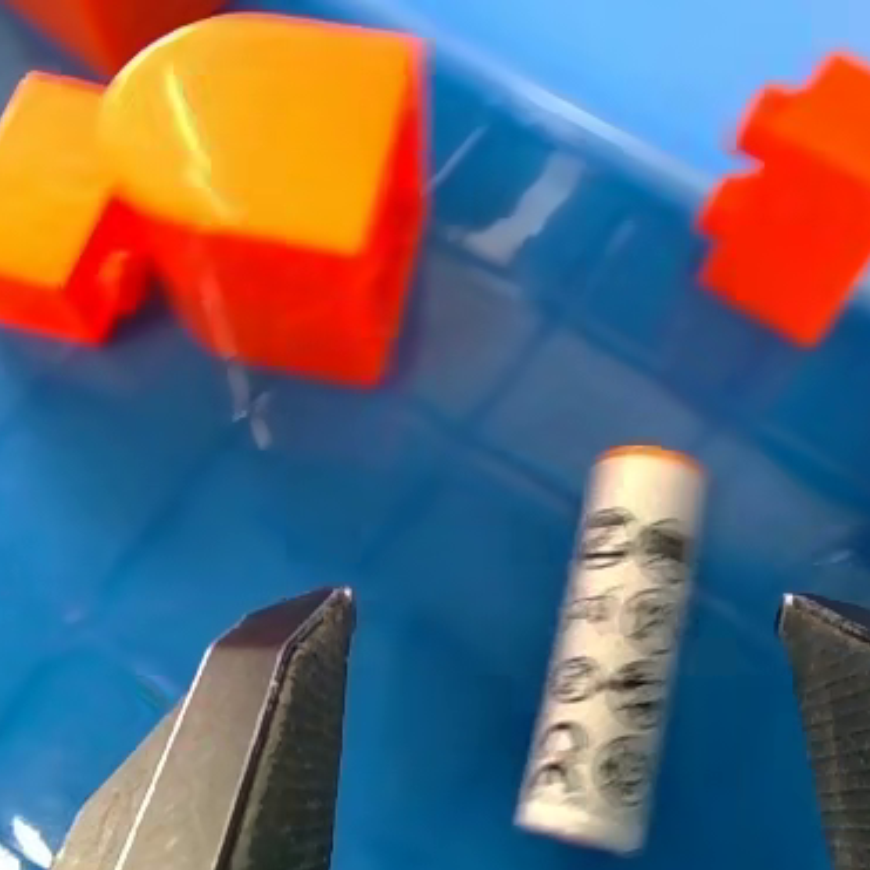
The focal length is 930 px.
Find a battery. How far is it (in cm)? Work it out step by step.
Pixel: (601, 728)
Edges: (577, 841), (655, 448)
Size in pixels = √((655 − 577)² + (841 − 448)²) = 401 px
Physical size ≈ 5.5 cm
Distance from the camera = focal length × physical size ÷ size in pixels = 930 × 5.5 ÷ 401 = 12.8 cm
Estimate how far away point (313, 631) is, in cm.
8.6
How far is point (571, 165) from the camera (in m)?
0.16
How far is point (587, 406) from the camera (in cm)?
14.8
